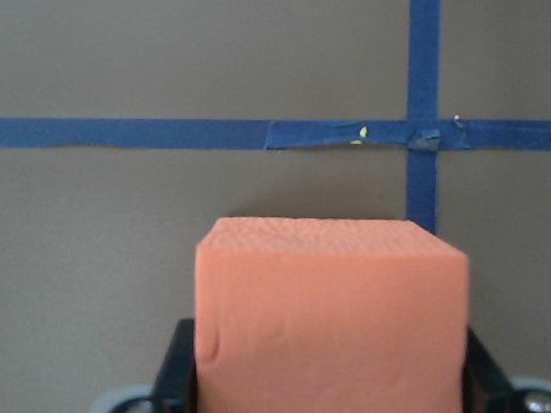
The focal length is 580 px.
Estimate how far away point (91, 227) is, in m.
0.184
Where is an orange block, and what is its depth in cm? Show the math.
Location: (331, 319)
Edges: (196, 326), (465, 326)
Size in pixels = 465 − 196 = 269 px
True size ≈ 6.0 cm
Depth = focal length × true size ÷ size in pixels = 580 × 6.0 ÷ 269 = 12.9 cm
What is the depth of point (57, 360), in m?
0.182
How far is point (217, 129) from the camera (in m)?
0.187
